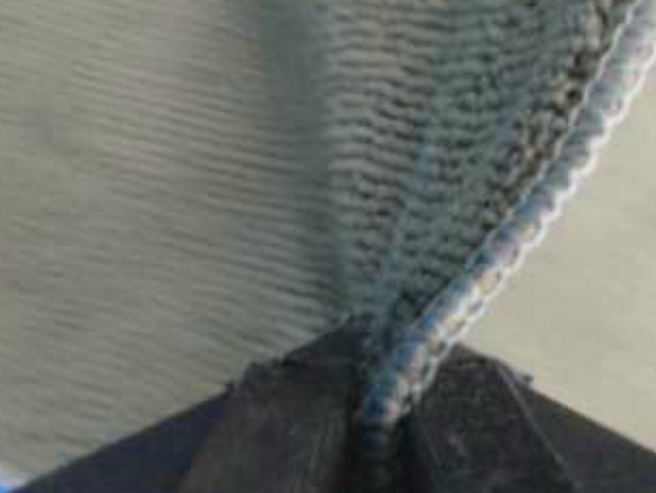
Relative to the camera, the surface at (601, 348) sits at a depth of 10.8 inches.
Of the two, the surface at (217, 455) and the surface at (7, 367), the one nearest the camera is the surface at (217, 455).
The camera is separated from the surface at (329, 476) by 4.7 inches.
Along the camera's viewing axis, the surface at (590, 324) is 10.8 inches out.
Measured from the camera, the surface at (174, 434) is 4.6 inches away.
The surface at (174, 434) and the surface at (590, 324) are 6.7 inches apart.
The z-distance from the camera to the surface at (31, 97) is 10.4 inches.
